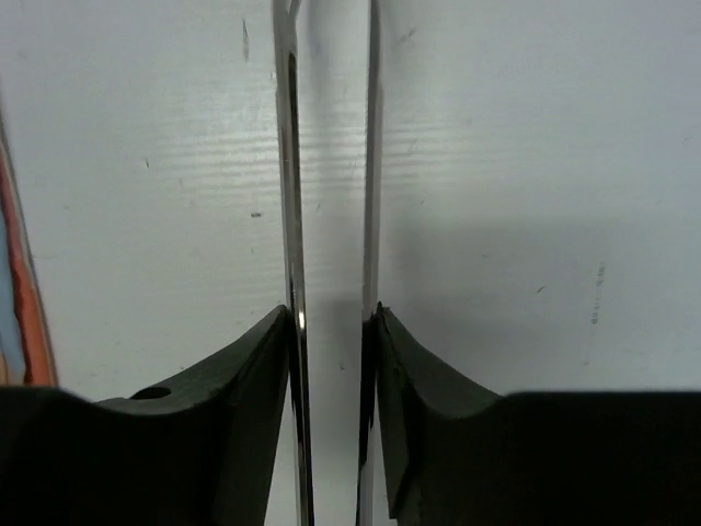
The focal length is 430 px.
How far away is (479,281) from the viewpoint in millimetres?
177

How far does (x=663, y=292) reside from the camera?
17.0 cm

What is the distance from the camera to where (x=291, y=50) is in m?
0.173

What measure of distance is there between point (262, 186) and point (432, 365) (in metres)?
0.116

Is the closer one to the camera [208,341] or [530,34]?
[530,34]

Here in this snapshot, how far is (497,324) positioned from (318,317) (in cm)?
7.6

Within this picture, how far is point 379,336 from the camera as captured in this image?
0.136 meters

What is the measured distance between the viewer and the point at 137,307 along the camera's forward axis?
194mm

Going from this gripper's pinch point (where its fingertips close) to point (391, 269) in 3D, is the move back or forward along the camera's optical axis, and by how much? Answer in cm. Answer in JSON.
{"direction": "forward", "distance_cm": 3.0}

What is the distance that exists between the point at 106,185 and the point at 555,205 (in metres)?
0.190

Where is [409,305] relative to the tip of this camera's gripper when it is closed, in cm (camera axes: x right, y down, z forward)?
(3.1, -0.2, 3.2)

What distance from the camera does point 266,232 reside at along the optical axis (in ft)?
0.599

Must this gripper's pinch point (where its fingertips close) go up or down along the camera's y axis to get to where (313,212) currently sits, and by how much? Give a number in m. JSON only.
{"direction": "up", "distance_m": 0.040}

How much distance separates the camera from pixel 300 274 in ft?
0.603

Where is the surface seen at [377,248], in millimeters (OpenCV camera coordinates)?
(11, -9, 179)

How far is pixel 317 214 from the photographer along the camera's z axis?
17.9 centimetres

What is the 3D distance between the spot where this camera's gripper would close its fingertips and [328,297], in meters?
0.035

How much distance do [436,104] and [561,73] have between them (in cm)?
4.9

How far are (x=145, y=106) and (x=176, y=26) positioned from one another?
35 mm

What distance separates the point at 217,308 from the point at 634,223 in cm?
17.6

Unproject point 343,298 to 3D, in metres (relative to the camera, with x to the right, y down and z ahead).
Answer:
(-0.003, 0.012, 0.183)

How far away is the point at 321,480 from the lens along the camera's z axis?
0.648ft

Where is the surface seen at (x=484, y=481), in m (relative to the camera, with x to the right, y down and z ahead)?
(0.013, 0.021, 0.042)
